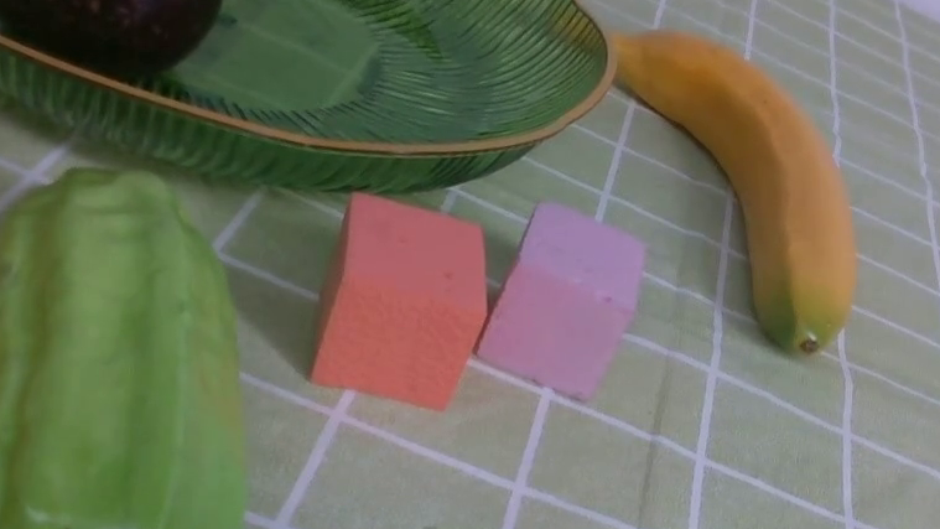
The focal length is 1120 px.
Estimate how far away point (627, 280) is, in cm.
30.1
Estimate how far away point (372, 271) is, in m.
0.263
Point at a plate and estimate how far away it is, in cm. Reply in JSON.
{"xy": [390, 66], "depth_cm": 40.4}
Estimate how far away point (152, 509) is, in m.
0.189
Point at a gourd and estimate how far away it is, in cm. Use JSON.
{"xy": [98, 472], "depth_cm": 18.8}
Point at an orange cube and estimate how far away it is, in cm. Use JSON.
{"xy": [406, 276], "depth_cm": 26.7}
